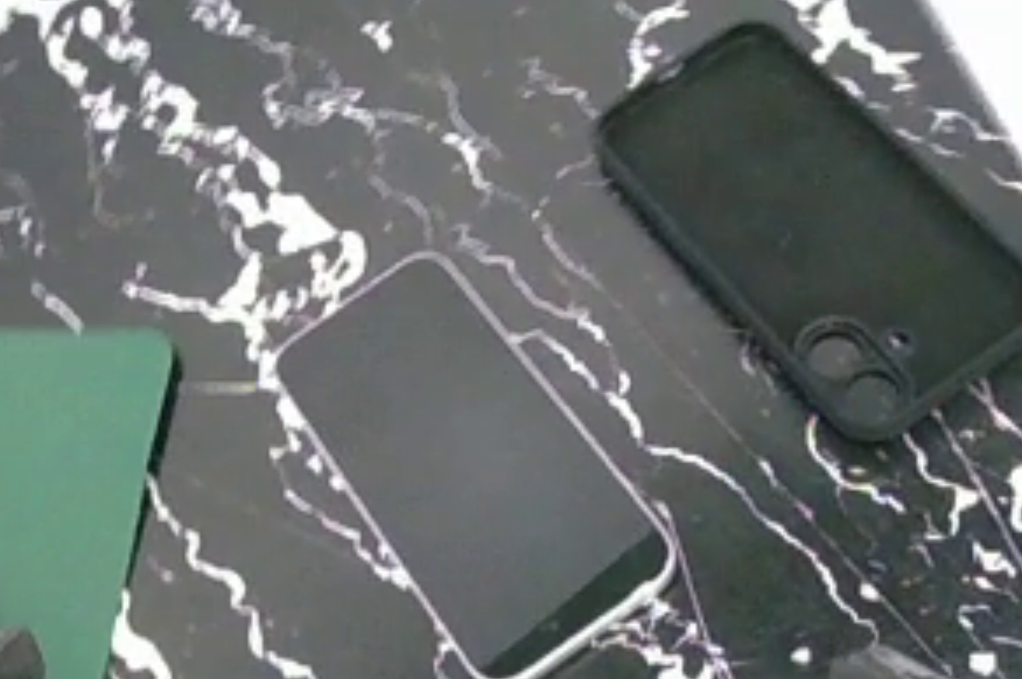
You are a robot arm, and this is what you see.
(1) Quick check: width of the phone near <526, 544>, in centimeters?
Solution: 6.9
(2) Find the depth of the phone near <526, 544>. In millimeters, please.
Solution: 414
